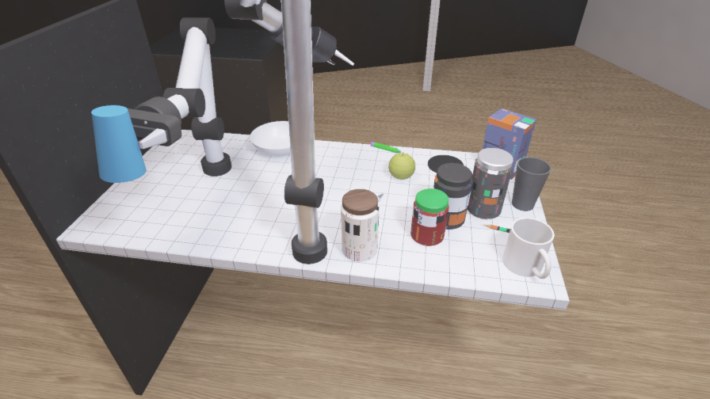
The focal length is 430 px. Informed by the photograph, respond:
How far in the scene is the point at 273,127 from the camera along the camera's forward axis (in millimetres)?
1250

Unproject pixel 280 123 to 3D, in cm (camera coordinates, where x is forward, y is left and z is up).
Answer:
(125.2, 21.3, 21.8)

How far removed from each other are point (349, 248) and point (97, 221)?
1.900ft

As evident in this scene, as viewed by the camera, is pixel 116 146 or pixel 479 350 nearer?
pixel 116 146

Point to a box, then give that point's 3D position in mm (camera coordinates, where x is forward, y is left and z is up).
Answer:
(509,134), at (1039, -370, 156)

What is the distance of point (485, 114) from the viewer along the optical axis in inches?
108.60

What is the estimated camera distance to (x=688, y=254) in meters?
1.76

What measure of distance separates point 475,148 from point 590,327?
3.921ft

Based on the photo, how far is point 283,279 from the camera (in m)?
1.66

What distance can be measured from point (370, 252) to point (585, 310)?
1.08m

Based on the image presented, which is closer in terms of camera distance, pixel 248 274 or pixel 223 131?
pixel 223 131

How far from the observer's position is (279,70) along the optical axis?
2.11 metres

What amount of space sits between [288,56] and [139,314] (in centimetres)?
95.8

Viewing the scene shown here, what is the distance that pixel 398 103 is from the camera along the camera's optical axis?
9.487 ft

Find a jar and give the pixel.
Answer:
(429, 217)

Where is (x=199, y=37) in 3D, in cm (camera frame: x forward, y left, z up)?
(94.9, 34.0, 35.4)

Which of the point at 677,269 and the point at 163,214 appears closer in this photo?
the point at 163,214

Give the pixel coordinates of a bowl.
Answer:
(272,138)

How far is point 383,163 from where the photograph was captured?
115.8 cm

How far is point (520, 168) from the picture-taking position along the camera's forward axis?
94.2cm
